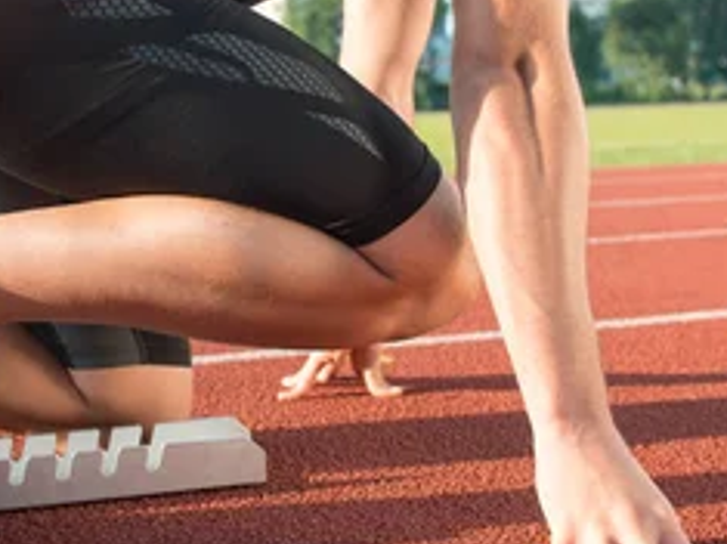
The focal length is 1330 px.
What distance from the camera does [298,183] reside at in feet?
7.07

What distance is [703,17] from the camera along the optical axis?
198 feet

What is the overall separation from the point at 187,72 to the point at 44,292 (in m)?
0.44

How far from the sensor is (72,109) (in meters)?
2.14

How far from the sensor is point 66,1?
2.08 m

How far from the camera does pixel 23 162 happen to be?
2239 millimetres

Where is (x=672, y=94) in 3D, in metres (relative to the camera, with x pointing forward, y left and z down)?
(49.99, -11.66, -6.72)

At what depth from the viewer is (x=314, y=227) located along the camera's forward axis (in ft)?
7.28

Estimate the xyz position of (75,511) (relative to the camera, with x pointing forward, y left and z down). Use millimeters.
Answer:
(2489, 533, 442)

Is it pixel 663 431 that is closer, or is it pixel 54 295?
pixel 54 295

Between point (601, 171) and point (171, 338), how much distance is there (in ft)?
33.2

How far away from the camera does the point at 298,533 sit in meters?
2.36

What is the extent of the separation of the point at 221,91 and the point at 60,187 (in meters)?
0.36

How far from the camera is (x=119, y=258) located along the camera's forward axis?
2.18 metres

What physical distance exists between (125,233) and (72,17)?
0.36 m

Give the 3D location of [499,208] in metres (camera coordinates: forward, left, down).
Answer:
(1.91, -0.20, -0.09)

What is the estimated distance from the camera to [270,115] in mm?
2124

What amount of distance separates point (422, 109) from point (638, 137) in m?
16.2

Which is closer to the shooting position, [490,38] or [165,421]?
[490,38]

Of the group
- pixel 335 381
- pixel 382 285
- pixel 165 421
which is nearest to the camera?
pixel 382 285

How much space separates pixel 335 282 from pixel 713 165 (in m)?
11.8

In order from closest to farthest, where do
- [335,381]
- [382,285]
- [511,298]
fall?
[511,298] → [382,285] → [335,381]
